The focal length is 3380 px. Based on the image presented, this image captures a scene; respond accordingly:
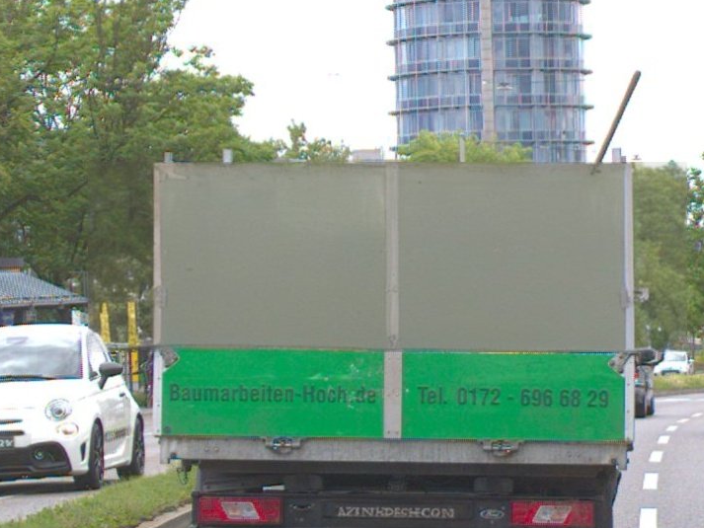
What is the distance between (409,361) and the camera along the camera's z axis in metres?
14.8

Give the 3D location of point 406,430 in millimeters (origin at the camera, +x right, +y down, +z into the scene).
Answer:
(239, 722, 14753)

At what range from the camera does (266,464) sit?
584 inches

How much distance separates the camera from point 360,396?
14.8m

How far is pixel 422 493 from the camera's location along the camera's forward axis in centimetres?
1551

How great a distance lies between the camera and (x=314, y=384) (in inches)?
583

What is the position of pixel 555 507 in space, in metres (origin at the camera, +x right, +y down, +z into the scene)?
(1.02, 1.21, 16.85)

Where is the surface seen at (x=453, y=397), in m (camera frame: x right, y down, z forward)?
(0.45, 0.58, 14.77)

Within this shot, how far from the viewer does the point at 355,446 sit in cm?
1480

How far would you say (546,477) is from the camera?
1484 centimetres

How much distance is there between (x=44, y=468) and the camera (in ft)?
97.0

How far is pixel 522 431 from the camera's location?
48.4 ft
